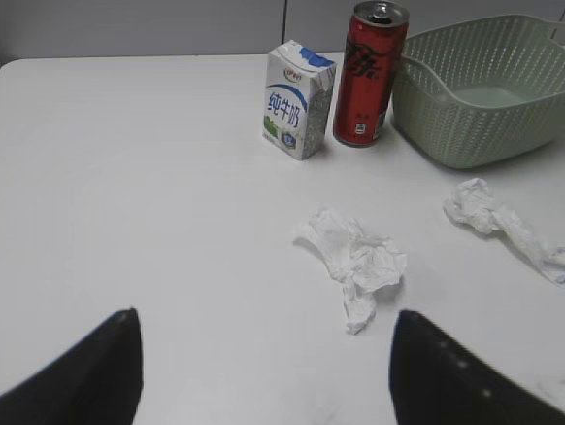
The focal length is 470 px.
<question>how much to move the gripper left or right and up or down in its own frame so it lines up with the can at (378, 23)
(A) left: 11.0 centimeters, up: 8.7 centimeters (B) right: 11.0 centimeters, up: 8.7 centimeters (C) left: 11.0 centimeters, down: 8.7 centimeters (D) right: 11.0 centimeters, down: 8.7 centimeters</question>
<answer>B</answer>
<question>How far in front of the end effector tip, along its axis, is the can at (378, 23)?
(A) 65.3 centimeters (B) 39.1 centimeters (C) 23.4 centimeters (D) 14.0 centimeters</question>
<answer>B</answer>
